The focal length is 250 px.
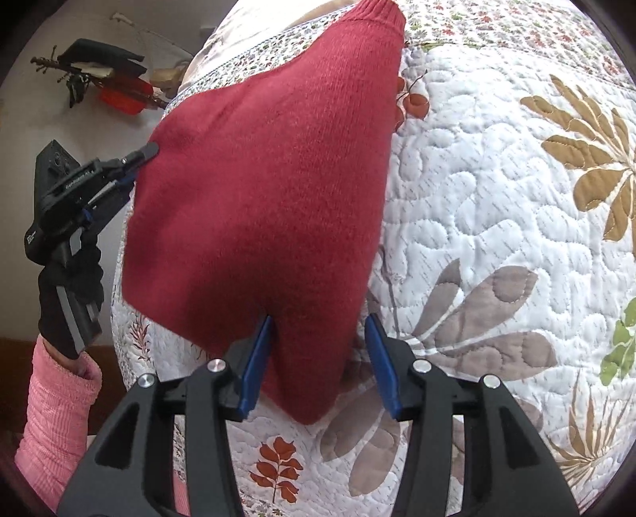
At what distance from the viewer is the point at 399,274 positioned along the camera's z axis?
0.441 feet

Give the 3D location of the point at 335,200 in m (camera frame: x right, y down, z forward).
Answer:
(0.007, -0.029, 0.112)

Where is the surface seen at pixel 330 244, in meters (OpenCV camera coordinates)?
(0.005, -0.008, 0.112)

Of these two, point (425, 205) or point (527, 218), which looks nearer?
point (527, 218)

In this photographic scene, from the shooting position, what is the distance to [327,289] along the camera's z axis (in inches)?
4.50

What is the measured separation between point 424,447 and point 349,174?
11.2 centimetres

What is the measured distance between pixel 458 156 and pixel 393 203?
0.052m

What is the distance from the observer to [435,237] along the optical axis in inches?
4.93

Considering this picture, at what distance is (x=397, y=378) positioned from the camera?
7.4 centimetres

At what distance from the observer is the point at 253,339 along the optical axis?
99mm

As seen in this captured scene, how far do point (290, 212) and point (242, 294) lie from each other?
0.054m

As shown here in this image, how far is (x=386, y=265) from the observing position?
0.458ft

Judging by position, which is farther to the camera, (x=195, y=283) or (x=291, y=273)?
(x=195, y=283)

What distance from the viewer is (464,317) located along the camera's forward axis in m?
0.108

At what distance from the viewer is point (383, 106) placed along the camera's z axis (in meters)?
0.116

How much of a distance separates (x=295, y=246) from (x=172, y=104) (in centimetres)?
69.1

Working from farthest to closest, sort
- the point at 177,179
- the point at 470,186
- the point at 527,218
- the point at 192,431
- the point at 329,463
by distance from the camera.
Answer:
the point at 177,179 → the point at 329,463 → the point at 470,186 → the point at 527,218 → the point at 192,431
